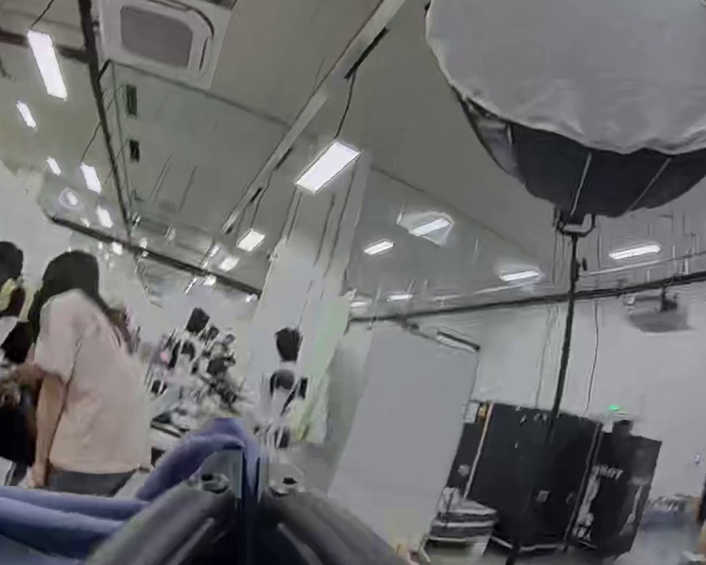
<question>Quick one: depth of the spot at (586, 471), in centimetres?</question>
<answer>Around 347.9 cm.</answer>
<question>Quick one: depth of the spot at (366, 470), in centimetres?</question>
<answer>Around 285.9 cm.</answer>
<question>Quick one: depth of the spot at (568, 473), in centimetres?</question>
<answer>Around 344.6 cm.</answer>
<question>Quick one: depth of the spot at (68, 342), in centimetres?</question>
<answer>Around 98.5 cm.</answer>
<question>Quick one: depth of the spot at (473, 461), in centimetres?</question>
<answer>Around 403.0 cm.</answer>
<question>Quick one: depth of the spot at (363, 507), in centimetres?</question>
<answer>Around 279.5 cm.</answer>
